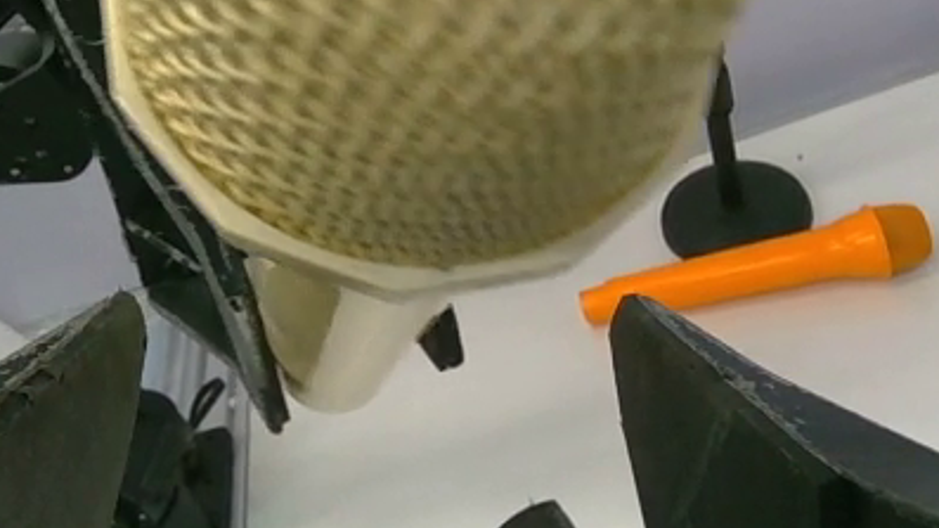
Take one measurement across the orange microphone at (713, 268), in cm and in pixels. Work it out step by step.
Real size ≈ 22.7 cm
Edge pixels: (587, 289), (931, 234)
Size in pixels = √((931 - 587)² + (289 - 234)²) = 348 px
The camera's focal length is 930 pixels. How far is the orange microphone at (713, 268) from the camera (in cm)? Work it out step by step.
Depth = focal length × real size / size in pixels = 930 × 22.7 / 348 = 60.7 cm
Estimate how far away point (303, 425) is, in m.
0.704
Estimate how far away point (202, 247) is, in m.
0.197
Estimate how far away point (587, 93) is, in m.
0.053
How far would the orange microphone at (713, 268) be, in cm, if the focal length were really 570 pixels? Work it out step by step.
Depth = focal length × real size / size in pixels = 570 × 22.7 / 348 = 37.2 cm
